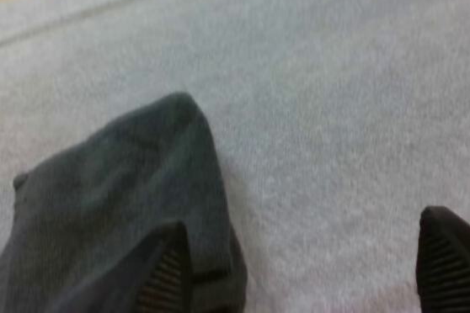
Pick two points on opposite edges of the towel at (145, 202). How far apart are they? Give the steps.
Real span ≈ 13.1 cm
Endpoints: (14, 204), (226, 202)
Apparent span = √((226 − 14)² + (204 − 202)²) = 212 px
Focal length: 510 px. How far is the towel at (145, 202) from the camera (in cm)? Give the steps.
Depth = focal length × real span ÷ apparent span = 510 × 13.1 ÷ 212 = 31.5 cm
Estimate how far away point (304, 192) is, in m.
0.342
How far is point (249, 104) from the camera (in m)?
0.401
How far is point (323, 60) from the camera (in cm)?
42.9
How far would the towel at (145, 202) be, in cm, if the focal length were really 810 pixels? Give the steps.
Depth = focal length × real span ÷ apparent span = 810 × 13.1 ÷ 212 = 50.1 cm
